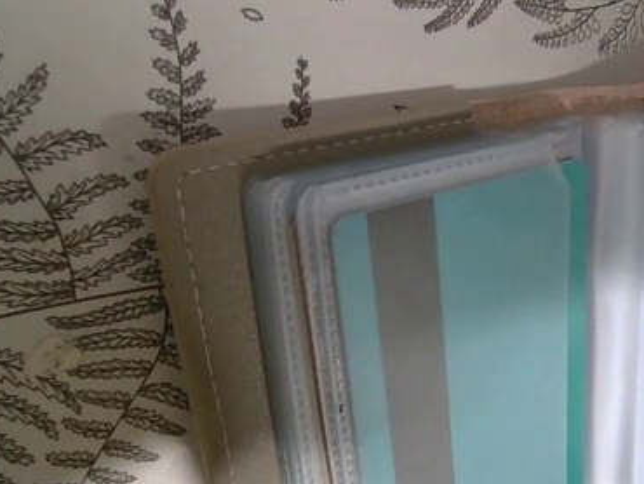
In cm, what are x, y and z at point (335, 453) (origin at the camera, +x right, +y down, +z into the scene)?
(0.2, 3.5, 11.1)

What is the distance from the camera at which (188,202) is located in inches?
3.80

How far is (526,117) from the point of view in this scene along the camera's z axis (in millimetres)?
127

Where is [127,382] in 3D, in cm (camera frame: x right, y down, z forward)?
(-2.9, 2.1, 10.4)

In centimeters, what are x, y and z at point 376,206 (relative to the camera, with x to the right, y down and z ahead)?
(0.9, -0.5, 10.6)

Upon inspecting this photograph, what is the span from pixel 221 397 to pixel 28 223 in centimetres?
3.8

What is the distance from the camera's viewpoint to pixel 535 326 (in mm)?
126

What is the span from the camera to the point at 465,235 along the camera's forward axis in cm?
11.5

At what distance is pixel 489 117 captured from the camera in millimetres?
122

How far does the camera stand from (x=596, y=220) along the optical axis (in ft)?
0.427

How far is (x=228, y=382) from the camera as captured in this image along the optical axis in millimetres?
105

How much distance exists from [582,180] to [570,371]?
0.131 feet

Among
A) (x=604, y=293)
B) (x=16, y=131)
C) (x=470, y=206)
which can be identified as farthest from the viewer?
(x=604, y=293)

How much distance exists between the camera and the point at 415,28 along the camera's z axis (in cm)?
11.7

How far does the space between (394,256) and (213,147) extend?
0.033 metres

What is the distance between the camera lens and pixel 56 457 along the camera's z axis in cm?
10.1

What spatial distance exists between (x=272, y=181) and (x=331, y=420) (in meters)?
0.040

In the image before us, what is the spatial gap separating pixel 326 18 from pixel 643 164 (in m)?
0.069

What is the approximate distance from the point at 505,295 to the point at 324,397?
0.039m

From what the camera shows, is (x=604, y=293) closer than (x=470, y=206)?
No

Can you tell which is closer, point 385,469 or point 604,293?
point 385,469

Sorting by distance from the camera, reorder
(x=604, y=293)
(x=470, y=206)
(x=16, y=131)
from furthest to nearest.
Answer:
(x=604, y=293) > (x=470, y=206) > (x=16, y=131)

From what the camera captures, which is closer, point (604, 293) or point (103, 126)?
point (103, 126)
